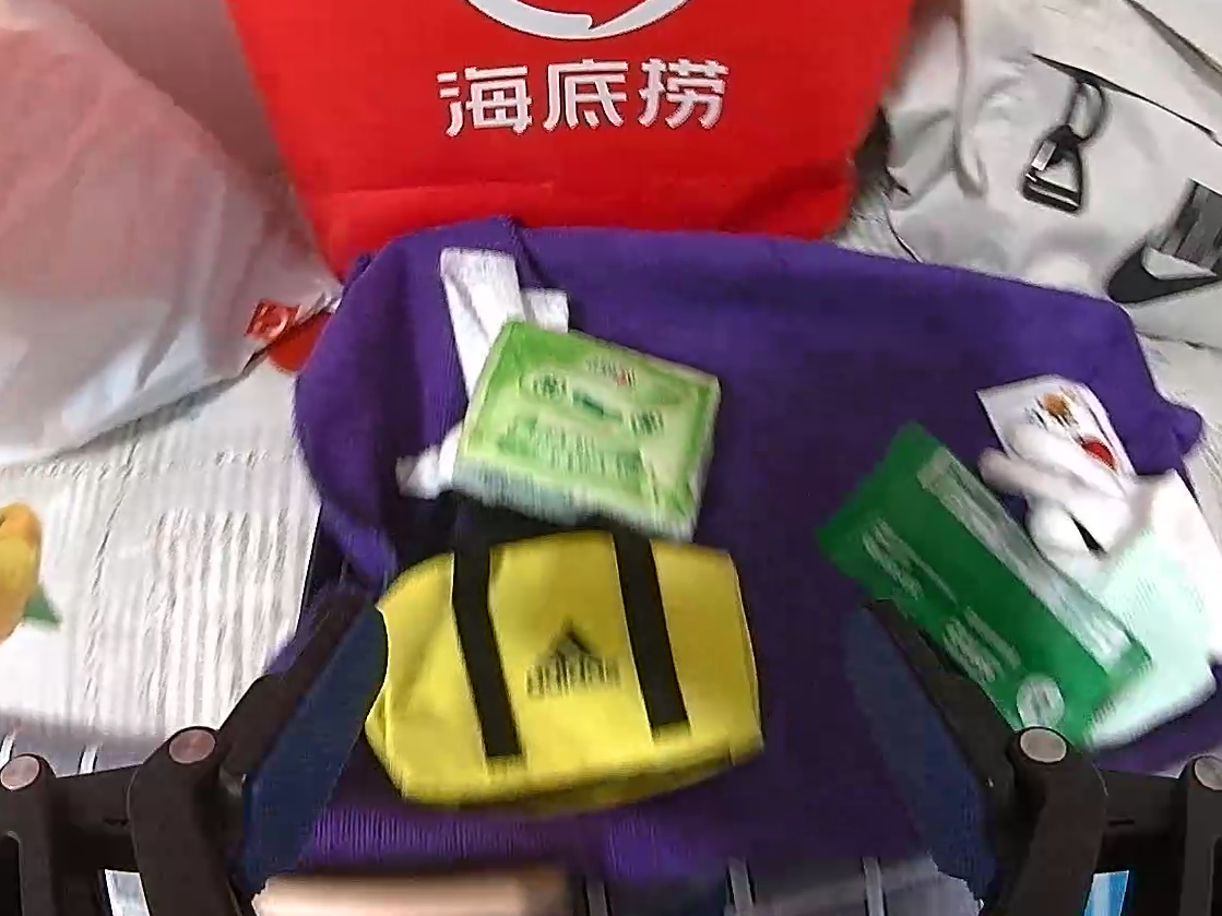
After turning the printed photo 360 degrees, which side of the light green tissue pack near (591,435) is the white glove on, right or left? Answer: Right.
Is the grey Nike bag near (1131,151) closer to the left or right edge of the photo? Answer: Right.
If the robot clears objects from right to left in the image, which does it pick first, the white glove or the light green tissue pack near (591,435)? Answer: The white glove.
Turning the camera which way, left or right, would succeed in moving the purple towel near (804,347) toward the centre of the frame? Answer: Right.
